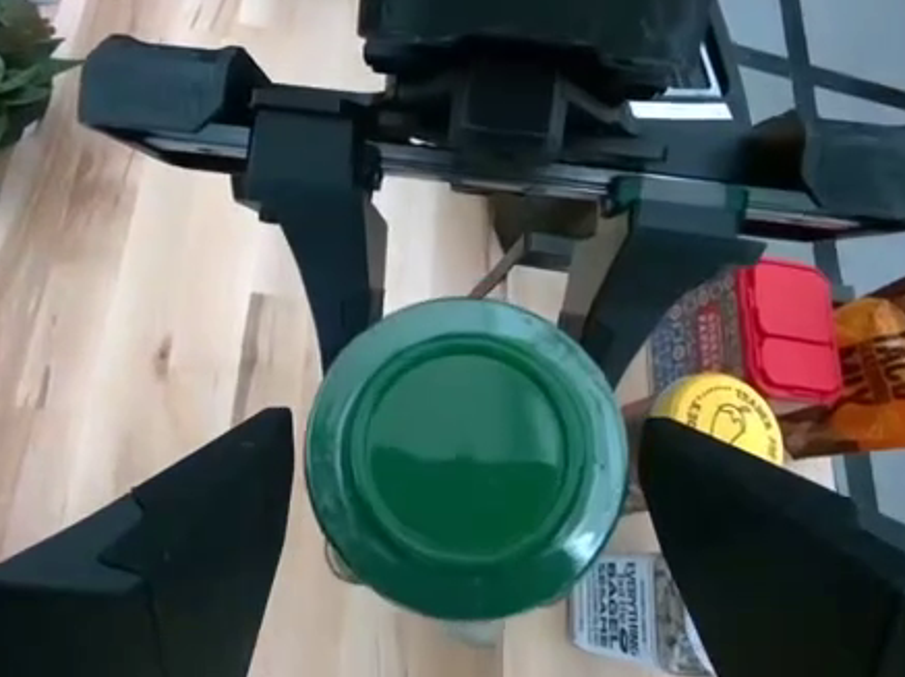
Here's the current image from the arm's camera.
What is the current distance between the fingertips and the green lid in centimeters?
2.2 cm

